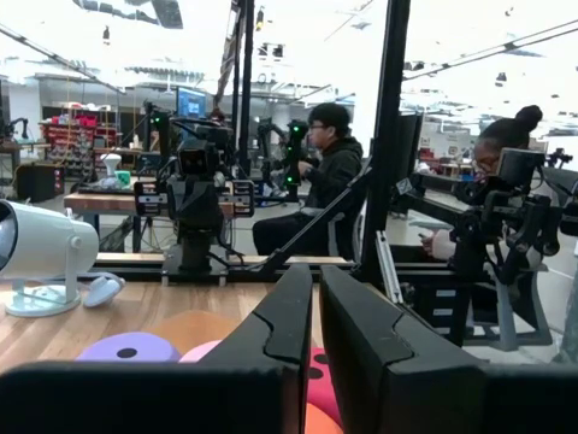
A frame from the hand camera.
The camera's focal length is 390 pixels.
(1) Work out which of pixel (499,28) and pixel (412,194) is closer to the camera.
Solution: Pixel (412,194).
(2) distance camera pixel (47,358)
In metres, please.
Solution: 0.444 m.
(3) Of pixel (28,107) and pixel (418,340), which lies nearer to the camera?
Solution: Pixel (418,340).
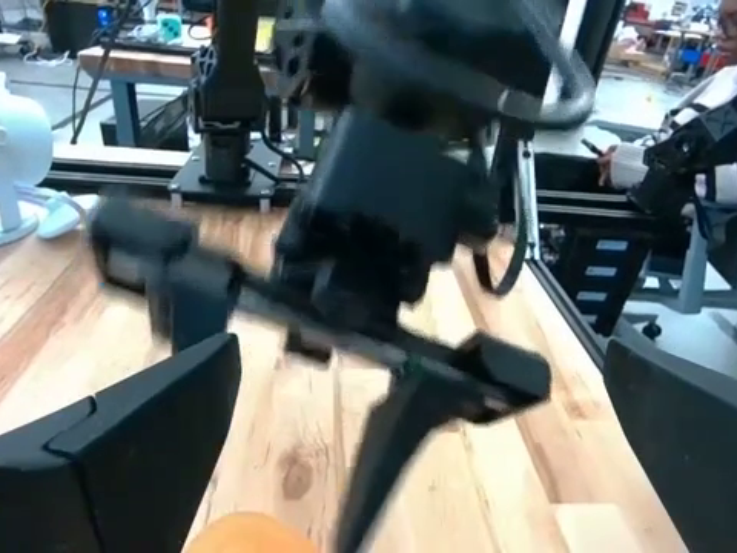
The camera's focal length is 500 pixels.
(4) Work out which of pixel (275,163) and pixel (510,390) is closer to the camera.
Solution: Pixel (510,390).
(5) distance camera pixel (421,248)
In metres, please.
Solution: 0.172 m.
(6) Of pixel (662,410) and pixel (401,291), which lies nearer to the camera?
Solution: Pixel (662,410).
